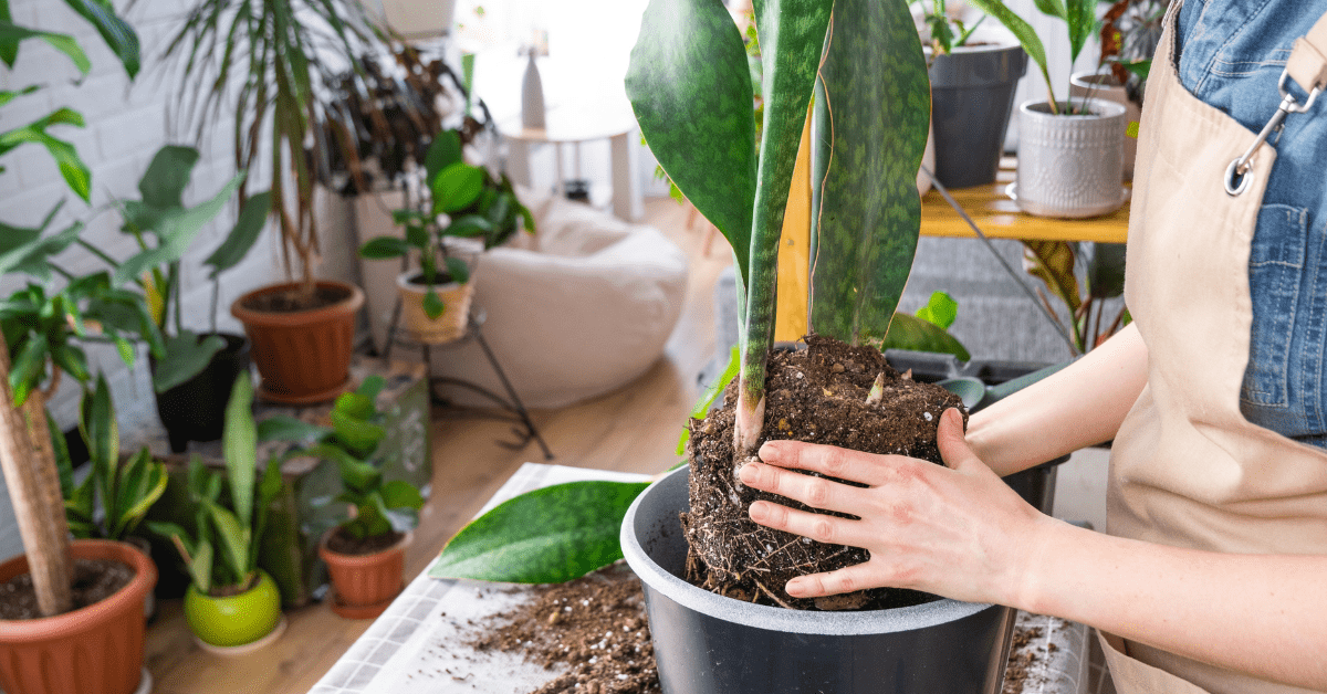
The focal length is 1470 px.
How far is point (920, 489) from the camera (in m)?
1.103
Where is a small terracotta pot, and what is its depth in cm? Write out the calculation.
Location: (301, 345)
Edges: (259, 387), (363, 295)
Apparent size = sqrt((363 - 259)^2 + (387 - 295)^2) = 139 px
Real size ≈ 24.7 cm
Distance from the camera = focal length * real size / apparent size = 1470 * 24.7 / 139 = 261.2 cm
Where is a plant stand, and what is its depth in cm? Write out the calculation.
Location: (499, 401)
Edges: (393, 311), (552, 453)
Apparent size = sqrt((552 - 393)^2 + (453 - 311)^2) = 213 px
Real size ≈ 48.0 cm
Distance from the camera = focal length * real size / apparent size = 1470 * 48.0 / 213 = 331.3 cm
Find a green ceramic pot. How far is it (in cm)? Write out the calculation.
Location: (233, 613)
Edges: (188, 622), (280, 606)
Apparent size = sqrt((280 - 188)^2 + (622 - 606)^2) = 93 px
Real size ≈ 15.0 cm
Distance from the camera = focal length * real size / apparent size = 1470 * 15.0 / 93 = 237.1 cm
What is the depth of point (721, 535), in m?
1.145
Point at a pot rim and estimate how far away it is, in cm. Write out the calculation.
Location: (779, 613)
Edges: (623, 553), (996, 606)
Apparent size = sqrt((996 - 623)^2 + (606 - 553)^2) = 377 px
Real size ≈ 28.3 cm
Distance from the camera = focal length * real size / apparent size = 1470 * 28.3 / 377 = 110.3 cm
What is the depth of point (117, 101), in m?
2.658
